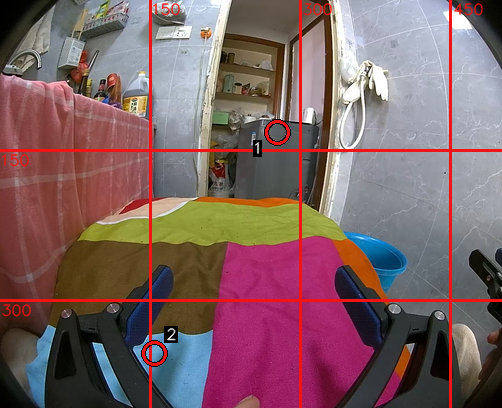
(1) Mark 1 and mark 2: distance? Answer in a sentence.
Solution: Between mark 1 and mark 2, the distance is 132.7 cm.
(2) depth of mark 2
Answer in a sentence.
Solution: The range from the camera to mark 2 is 10.6 cm.
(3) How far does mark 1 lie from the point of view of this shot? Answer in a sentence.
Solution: The depth of mark 1 is 123.3 cm.
